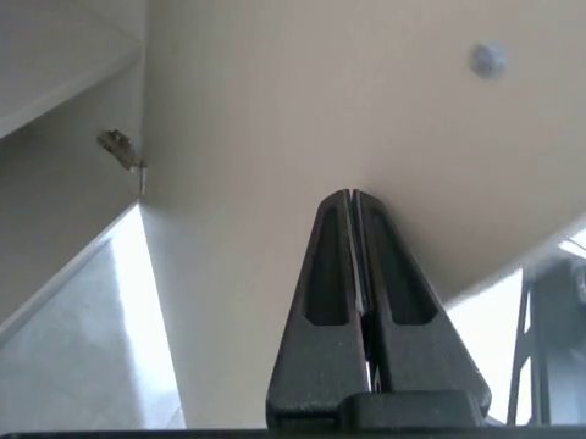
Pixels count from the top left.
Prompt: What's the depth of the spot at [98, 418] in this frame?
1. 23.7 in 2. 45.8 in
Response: 1. 23.7 in

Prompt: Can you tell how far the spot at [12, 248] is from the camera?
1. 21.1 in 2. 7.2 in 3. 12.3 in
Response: 1. 21.1 in

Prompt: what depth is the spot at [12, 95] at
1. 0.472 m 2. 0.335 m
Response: 2. 0.335 m

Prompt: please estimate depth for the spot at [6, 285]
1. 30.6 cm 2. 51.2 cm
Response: 2. 51.2 cm

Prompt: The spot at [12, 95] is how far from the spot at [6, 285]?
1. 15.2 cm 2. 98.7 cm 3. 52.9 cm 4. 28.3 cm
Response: 4. 28.3 cm

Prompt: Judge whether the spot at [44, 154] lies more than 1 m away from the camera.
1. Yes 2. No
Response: 2. No

